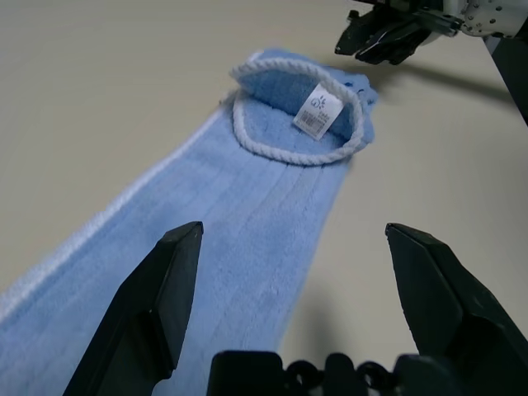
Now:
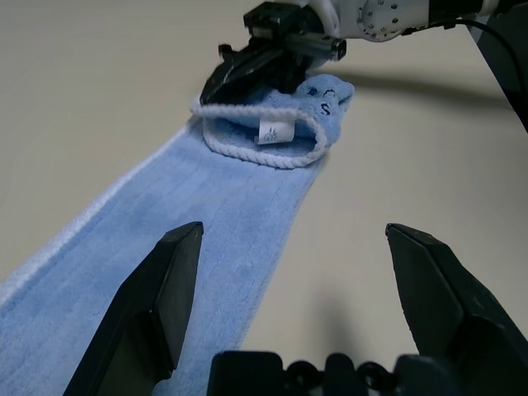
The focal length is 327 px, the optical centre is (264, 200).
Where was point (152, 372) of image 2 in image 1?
on the gripper
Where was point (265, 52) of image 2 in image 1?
moved
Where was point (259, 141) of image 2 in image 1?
moved
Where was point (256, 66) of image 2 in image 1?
moved
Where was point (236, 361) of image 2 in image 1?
on the gripper
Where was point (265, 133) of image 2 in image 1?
moved
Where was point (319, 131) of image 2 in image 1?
moved
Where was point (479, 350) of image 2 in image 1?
on the gripper
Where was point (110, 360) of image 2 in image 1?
on the gripper
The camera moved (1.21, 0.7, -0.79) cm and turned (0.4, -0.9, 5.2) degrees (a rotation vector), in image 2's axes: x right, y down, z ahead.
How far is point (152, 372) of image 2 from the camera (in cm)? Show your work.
In image 1: it moves with the camera, so can't triangulate
Depth by eye ~ 8.1 cm
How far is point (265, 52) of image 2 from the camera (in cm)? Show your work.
In image 1: it moved, so can't triangulate
Depth by eye ~ 23.8 cm
